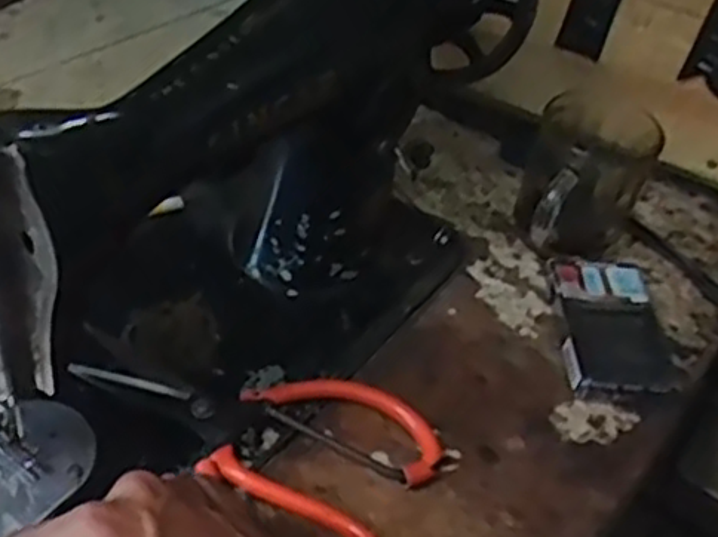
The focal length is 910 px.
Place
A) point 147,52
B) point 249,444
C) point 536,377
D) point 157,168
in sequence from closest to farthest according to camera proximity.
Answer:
1. point 157,168
2. point 249,444
3. point 536,377
4. point 147,52

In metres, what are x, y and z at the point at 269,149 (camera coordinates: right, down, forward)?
(-0.052, -0.069, 0.524)

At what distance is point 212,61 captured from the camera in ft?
1.304

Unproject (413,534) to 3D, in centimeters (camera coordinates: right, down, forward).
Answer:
(2.5, 12.7, 44.3)

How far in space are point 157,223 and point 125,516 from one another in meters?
0.254

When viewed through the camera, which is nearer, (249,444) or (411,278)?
(249,444)

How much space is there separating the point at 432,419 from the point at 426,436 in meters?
0.021

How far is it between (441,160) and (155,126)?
306 mm

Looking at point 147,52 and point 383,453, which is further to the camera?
point 147,52

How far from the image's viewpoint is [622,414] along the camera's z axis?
50.6 centimetres

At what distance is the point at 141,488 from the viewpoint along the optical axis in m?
0.356

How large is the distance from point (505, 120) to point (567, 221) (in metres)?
0.116

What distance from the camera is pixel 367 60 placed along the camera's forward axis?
1.527 feet

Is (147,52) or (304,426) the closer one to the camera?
(304,426)

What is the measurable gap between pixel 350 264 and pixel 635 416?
177mm

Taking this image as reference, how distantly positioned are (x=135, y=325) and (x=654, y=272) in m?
0.328

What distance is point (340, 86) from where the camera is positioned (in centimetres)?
44.5

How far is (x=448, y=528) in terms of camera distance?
17.56 inches

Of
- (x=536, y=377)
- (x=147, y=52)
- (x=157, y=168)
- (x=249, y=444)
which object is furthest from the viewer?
(x=147, y=52)

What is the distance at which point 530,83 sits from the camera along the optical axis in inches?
25.75

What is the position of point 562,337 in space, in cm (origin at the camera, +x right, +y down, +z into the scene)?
(11.5, 3.9, 53.3)

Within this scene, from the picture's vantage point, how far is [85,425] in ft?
1.487

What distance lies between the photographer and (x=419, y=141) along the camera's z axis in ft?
2.076
